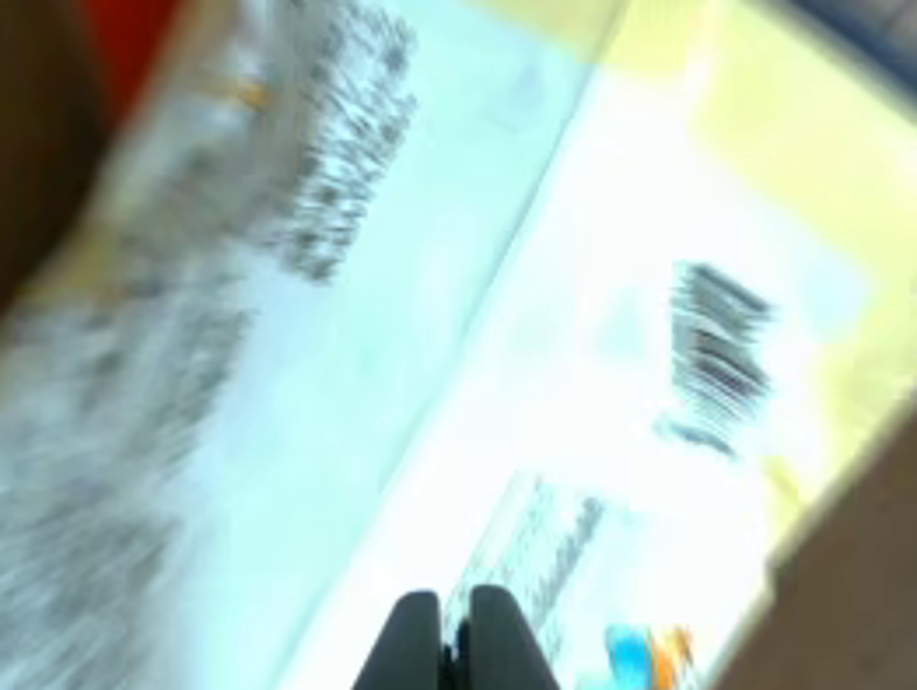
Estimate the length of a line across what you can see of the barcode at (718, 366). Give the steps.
True span ≈ 2.2 cm
Endpoints: (712, 445), (726, 277)
Span in pixels = √((726 − 712)² + (445 − 277)²) = 169 px
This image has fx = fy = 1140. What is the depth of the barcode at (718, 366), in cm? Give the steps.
Distance = focal length × true span / span in pixels = 1140 × 2.2 / 169 = 14.8 cm
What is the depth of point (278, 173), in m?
0.14
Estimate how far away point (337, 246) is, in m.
0.14
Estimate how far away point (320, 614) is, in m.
0.14
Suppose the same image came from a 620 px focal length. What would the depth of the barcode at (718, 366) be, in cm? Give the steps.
Distance = focal length × true span / span in pixels = 620 × 2.2 / 169 = 8.1 cm
